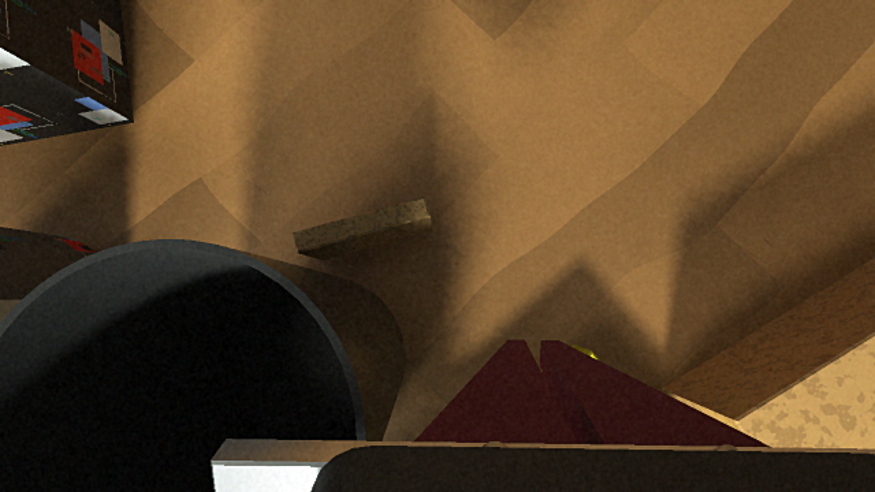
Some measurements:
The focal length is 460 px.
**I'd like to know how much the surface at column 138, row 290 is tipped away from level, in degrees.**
approx. 89°

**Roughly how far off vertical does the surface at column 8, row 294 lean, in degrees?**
approx. 0°

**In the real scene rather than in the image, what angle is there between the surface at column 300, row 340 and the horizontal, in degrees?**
approx. 0°

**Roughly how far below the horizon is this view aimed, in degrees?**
approx. 84°

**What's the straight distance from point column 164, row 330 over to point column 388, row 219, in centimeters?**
approx. 8 centimetres

